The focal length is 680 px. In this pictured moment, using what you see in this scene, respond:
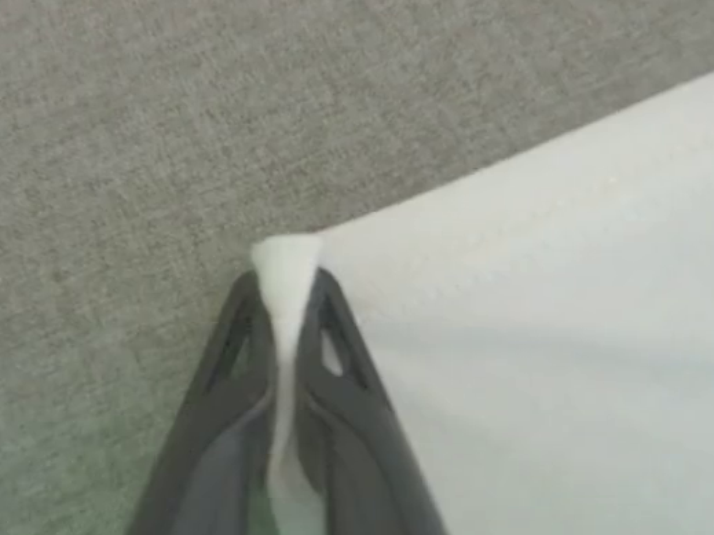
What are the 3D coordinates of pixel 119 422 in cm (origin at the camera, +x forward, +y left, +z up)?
(9.5, 3.5, -2.3)

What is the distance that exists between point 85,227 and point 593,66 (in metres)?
0.083

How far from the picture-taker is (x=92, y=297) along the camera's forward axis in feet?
0.327

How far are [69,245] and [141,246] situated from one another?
0.012 meters

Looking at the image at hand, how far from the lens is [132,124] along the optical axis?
0.108 meters

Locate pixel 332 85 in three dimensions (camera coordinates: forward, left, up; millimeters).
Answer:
(111, 4, 30)

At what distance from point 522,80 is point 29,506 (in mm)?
98

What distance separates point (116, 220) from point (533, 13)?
0.075 m

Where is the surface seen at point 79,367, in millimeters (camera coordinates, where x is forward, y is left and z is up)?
(97, 42, -15)

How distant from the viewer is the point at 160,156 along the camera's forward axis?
10.7cm

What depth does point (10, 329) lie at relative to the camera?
9.8cm

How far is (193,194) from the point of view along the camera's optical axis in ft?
0.344

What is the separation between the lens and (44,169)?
106 millimetres

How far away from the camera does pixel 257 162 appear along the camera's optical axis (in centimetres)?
10.7

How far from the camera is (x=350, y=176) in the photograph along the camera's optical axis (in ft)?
0.350

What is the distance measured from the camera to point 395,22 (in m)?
0.114

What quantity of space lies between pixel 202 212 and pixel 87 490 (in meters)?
0.044
